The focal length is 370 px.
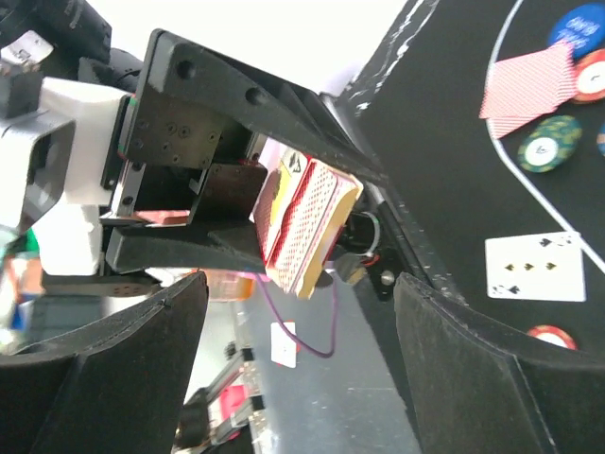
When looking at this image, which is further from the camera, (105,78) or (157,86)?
(105,78)

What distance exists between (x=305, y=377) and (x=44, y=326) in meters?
1.981

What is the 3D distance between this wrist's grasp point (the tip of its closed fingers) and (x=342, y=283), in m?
0.469

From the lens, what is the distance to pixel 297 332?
2.337 feet

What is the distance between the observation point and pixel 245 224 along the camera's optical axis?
23.5 centimetres

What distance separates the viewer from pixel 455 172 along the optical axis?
45.1 cm

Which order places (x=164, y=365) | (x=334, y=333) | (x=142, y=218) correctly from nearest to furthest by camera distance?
(x=164, y=365)
(x=142, y=218)
(x=334, y=333)

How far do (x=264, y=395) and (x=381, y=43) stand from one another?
71.8 cm

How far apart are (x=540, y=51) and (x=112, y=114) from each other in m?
0.407

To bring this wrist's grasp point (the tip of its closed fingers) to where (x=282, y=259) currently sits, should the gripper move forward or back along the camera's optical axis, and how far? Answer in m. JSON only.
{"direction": "forward", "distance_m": 0.046}

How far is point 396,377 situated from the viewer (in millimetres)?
496

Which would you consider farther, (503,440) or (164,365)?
(164,365)

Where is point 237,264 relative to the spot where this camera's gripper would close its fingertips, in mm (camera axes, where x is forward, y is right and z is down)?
(62, -36, -1)

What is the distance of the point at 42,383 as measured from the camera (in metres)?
0.055

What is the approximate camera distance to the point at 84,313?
2.140 meters

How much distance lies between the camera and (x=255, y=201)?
244mm

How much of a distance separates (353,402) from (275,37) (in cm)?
58.8

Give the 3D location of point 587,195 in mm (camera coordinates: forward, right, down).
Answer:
(331, 257, -32)

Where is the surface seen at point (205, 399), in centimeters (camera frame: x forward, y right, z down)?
(100.9, -26.7, 46.2)

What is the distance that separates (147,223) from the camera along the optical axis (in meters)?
0.204

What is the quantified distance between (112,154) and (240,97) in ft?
0.224

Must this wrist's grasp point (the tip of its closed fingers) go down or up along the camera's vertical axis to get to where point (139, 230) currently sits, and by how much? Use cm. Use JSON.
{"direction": "up", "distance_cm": 2.0}

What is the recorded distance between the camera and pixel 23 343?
75.76 inches

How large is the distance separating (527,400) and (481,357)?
0.051 ft

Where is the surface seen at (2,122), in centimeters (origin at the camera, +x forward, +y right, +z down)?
(12.5, -10.3, -3.7)

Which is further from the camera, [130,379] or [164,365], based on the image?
[164,365]

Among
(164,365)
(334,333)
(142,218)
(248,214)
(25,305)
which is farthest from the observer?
(25,305)
